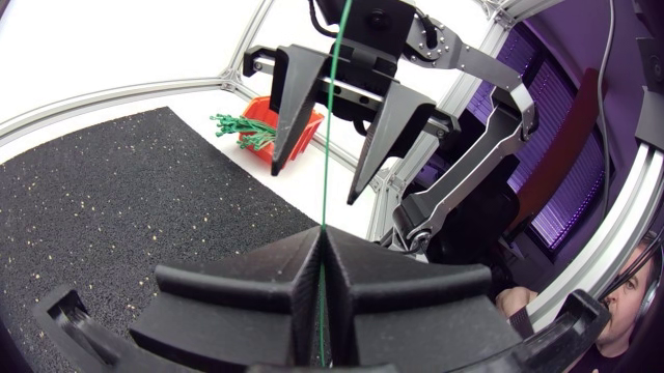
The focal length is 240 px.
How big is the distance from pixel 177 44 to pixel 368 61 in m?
0.663

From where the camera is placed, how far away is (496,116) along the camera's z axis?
336 millimetres

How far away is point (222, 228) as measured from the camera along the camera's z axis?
1.093 ft

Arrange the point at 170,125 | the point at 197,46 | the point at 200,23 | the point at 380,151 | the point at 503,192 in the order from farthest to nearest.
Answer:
the point at 503,192 → the point at 197,46 → the point at 200,23 → the point at 170,125 → the point at 380,151

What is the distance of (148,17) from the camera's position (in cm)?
36.8

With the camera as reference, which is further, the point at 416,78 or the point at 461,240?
the point at 461,240

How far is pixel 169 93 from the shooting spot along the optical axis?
57.3 cm

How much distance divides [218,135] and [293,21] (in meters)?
0.537

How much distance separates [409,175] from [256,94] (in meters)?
0.616

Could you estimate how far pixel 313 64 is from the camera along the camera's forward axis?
0.420 feet

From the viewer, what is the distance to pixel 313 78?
12.5 cm

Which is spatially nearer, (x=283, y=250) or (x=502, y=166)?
(x=283, y=250)

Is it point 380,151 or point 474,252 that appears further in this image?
point 474,252

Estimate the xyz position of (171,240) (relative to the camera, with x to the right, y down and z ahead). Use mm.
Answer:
(-206, 98, 263)

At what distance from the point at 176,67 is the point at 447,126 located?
0.750 metres

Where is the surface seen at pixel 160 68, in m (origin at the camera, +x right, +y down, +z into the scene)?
(-0.475, -0.294, 0.524)

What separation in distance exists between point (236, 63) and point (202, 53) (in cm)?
16.6

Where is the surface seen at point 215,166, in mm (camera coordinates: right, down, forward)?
(-214, -6, 437)

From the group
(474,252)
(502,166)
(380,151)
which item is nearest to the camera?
(380,151)

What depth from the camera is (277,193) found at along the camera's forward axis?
19.42 inches

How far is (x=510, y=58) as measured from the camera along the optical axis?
173.2 cm

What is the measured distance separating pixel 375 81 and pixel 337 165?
0.627m

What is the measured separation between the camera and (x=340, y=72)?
0.484 ft
